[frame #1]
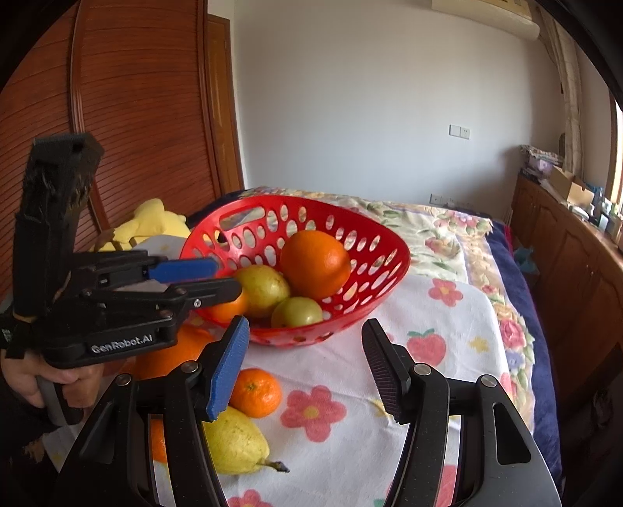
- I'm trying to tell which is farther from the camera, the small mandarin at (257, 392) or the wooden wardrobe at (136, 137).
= wooden wardrobe
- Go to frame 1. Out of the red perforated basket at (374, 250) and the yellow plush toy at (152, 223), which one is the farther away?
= yellow plush toy
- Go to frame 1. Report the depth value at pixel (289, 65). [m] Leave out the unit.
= 1.503
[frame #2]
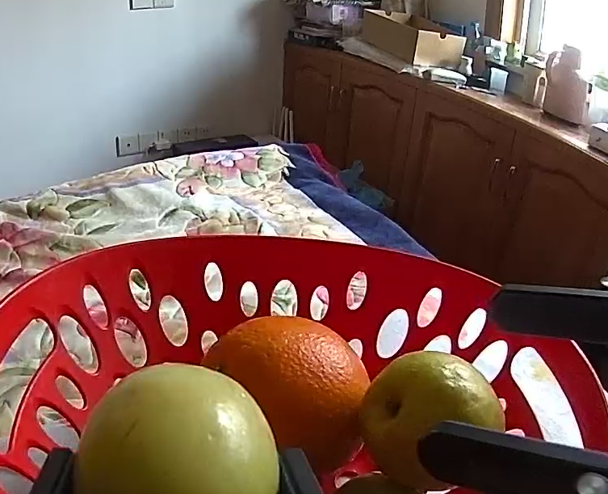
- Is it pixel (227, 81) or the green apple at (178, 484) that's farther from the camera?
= pixel (227, 81)
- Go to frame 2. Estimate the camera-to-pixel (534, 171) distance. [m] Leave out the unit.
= 1.250
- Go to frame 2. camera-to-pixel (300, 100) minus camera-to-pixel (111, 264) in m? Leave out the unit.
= 1.850
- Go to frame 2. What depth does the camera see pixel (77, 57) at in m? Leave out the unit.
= 1.595
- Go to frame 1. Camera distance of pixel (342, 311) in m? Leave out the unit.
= 0.279
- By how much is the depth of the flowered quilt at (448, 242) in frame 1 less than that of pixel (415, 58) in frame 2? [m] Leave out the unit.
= 0.654
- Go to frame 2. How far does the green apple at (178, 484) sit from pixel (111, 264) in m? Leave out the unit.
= 0.160
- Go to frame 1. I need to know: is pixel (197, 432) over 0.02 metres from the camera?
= yes
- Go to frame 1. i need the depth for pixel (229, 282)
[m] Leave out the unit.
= 0.156
